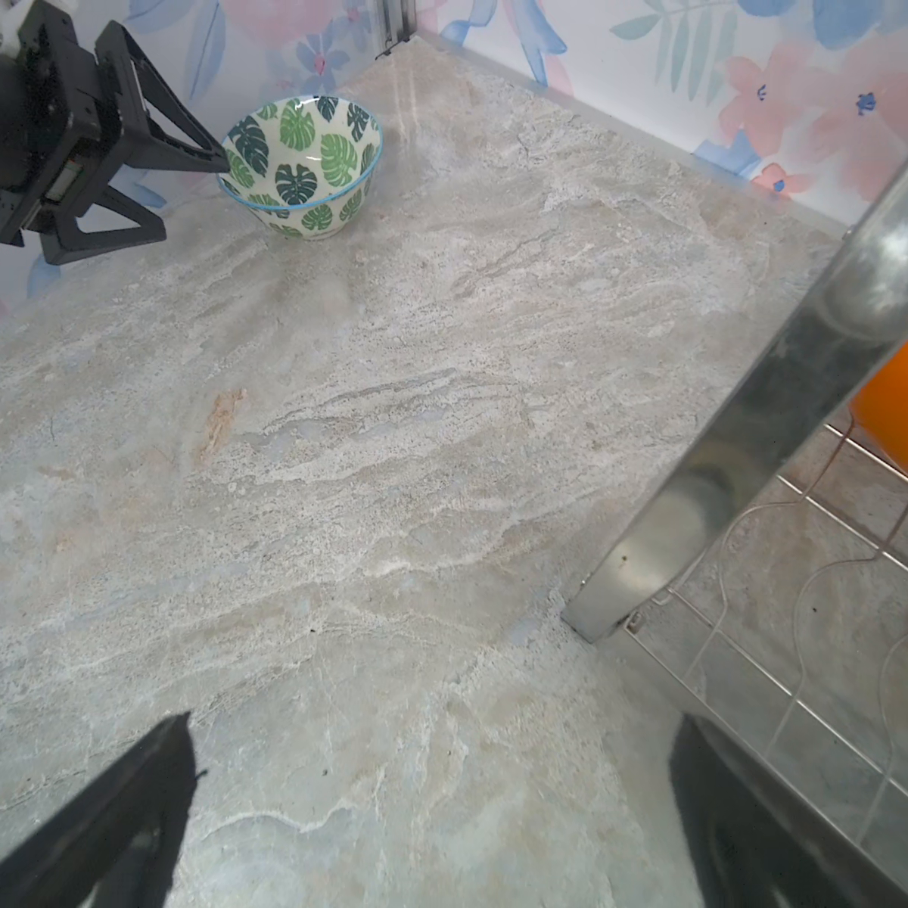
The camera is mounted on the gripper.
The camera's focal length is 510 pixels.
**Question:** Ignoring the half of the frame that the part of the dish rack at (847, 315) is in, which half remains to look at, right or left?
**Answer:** left

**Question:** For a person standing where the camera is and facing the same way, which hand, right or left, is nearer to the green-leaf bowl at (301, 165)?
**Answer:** left

